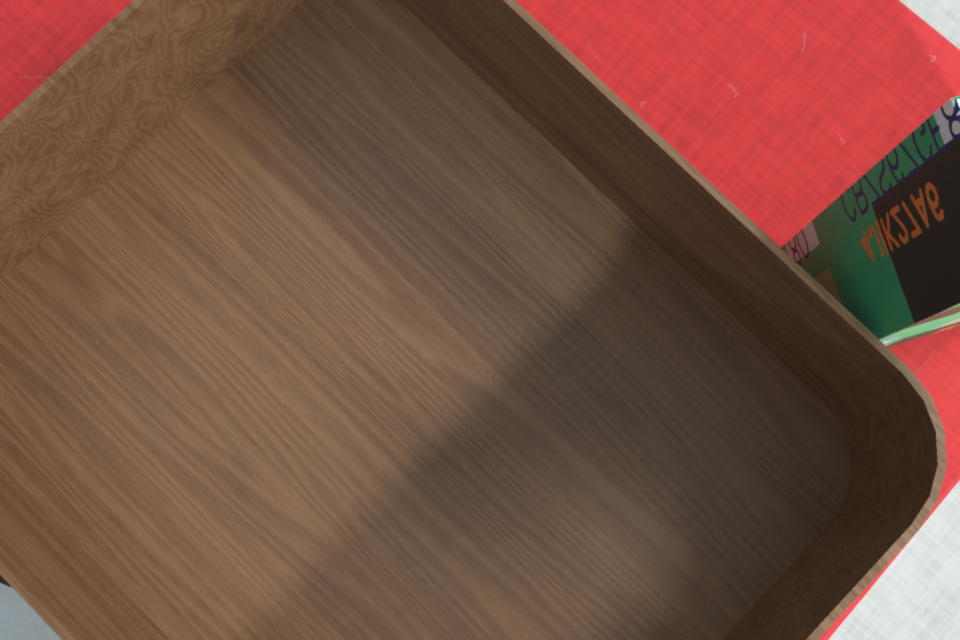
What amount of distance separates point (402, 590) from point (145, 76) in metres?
0.181

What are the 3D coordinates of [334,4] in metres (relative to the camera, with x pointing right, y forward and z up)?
(-0.050, 0.441, 0.109)

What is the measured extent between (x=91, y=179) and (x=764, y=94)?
229 millimetres

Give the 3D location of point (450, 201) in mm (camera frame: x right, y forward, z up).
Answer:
(-10, 430, 40)

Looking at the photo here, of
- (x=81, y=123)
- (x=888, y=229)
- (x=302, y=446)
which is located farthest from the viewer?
(x=302, y=446)

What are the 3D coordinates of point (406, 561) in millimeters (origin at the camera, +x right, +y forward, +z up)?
(-24, 411, -78)

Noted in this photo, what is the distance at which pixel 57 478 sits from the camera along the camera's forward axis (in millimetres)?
414

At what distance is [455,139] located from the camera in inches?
17.08

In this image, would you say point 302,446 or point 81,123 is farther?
point 302,446

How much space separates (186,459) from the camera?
41.6 centimetres

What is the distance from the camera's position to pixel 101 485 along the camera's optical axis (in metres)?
0.414

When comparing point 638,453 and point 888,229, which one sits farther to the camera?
point 638,453

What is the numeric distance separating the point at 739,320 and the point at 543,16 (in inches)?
4.95

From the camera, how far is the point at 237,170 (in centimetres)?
43.1

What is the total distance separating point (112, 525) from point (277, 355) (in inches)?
2.99

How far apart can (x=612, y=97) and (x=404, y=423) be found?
5.14 inches

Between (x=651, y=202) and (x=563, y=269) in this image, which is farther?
(x=563, y=269)

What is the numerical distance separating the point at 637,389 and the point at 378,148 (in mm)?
119

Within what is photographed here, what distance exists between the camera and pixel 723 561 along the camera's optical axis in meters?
0.412

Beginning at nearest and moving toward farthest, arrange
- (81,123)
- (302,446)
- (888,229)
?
(888,229), (81,123), (302,446)

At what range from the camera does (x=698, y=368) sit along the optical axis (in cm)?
42.2

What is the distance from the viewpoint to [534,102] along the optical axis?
412 mm

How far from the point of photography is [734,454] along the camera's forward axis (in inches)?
16.45
